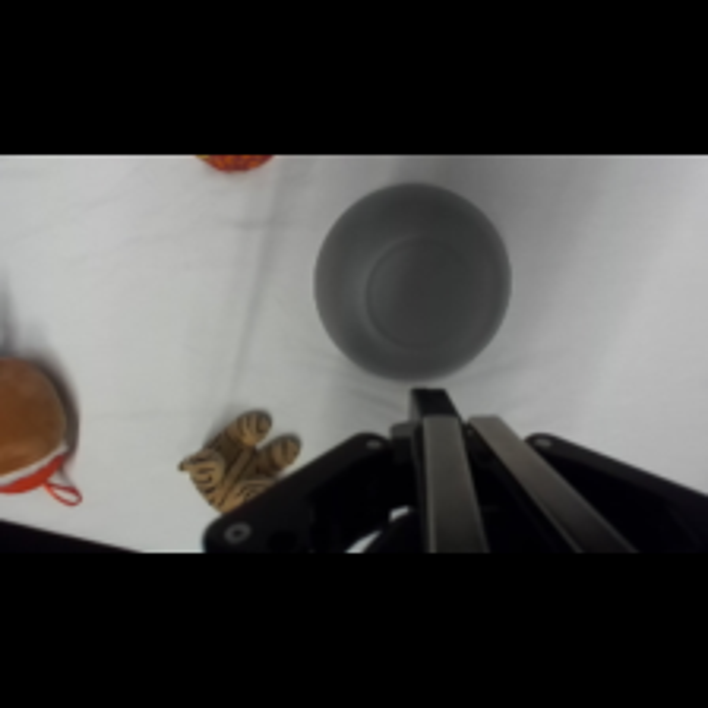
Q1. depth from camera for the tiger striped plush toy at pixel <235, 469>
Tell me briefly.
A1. 35.0cm.

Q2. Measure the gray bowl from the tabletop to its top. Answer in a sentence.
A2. It's 6.0cm tall.

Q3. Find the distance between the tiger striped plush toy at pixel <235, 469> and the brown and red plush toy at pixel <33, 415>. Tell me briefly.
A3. Best guess: 17.8cm.

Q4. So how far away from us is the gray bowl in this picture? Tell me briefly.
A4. 28.6cm from the camera.

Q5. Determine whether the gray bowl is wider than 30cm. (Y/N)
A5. N

